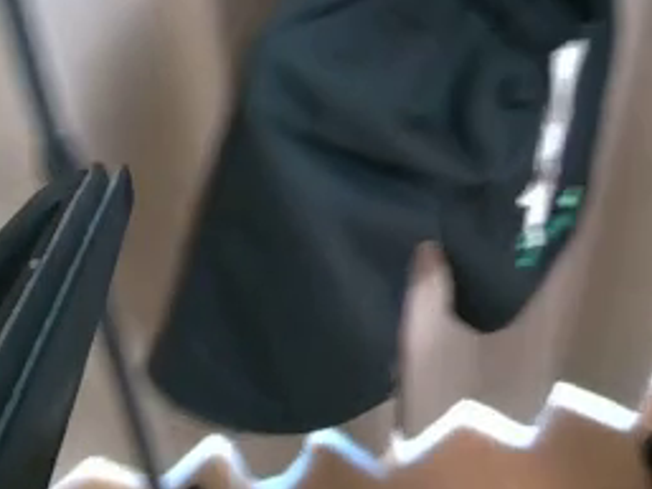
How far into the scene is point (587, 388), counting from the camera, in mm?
Around 1412 millimetres.
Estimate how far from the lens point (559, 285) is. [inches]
Looks like 44.9 inches.
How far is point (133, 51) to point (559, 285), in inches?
The distance is about 25.5 inches.
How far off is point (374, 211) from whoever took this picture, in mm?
It's about 524 millimetres away.
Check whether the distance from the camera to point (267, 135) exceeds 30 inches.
No.
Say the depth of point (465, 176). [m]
Approximately 0.533 metres.
